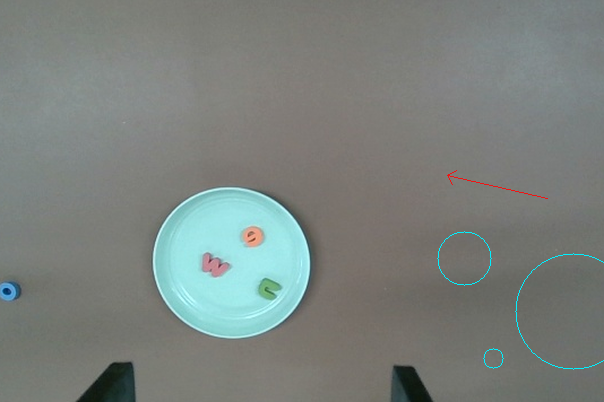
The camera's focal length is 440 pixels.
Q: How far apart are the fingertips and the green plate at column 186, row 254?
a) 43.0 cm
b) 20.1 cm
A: a) 43.0 cm
